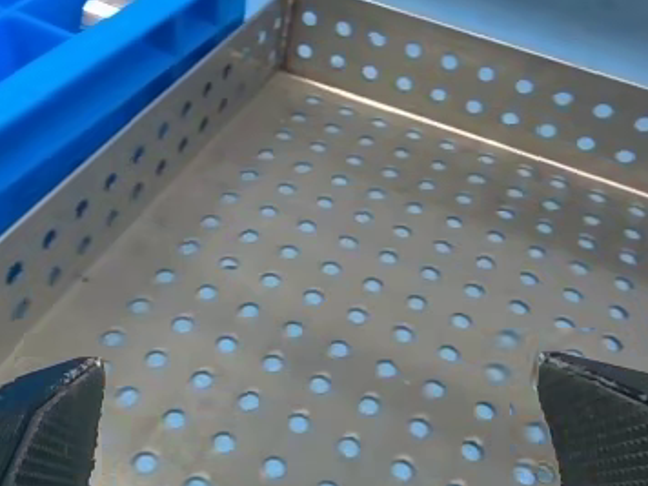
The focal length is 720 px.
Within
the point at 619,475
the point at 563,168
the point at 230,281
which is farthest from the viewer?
the point at 563,168

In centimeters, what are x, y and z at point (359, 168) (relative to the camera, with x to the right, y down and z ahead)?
(1.3, -2.9, 29.3)

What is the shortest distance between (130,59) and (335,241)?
0.316 ft

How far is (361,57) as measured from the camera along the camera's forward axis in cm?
31.5

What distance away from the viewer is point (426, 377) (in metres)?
0.227

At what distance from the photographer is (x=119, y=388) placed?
20.3 centimetres

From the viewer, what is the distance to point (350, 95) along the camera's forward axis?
327mm

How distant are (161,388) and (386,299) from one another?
0.273ft

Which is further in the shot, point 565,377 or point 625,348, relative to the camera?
point 625,348

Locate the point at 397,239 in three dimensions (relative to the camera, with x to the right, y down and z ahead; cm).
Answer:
(2.6, -0.1, 26.9)

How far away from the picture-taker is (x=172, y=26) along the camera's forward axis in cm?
25.6

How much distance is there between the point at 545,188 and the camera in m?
0.304

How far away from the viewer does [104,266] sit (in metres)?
0.234

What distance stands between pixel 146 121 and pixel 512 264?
0.455ft

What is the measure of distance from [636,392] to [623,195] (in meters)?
0.242

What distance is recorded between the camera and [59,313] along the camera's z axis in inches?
8.54

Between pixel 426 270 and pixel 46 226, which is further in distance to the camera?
pixel 426 270

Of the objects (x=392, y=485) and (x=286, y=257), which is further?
(x=286, y=257)

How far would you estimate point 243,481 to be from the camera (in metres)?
0.189

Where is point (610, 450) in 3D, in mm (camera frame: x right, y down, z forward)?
(33, 24, 87)

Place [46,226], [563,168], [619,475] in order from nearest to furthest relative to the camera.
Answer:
[619,475]
[46,226]
[563,168]

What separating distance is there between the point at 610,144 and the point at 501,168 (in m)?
0.042

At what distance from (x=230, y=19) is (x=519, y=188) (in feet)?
0.439
